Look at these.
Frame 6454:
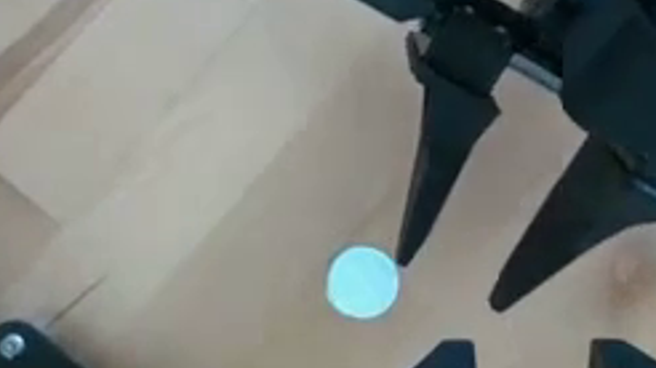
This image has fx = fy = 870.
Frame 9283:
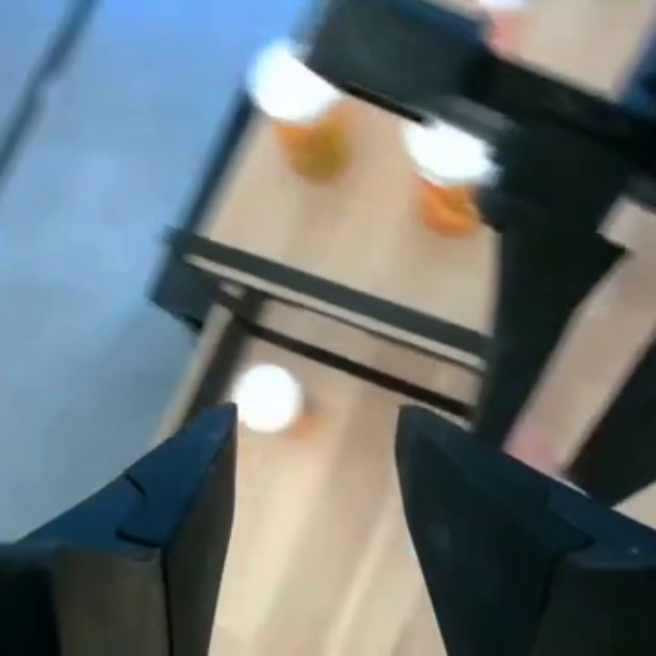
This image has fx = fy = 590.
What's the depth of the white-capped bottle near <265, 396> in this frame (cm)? The distance between the camera and the white-capped bottle near <265, 396> comes out to 40.3 cm.
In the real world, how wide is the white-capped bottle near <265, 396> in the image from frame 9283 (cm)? In reality, the white-capped bottle near <265, 396> in the image from frame 9283 is 5.0 cm wide.
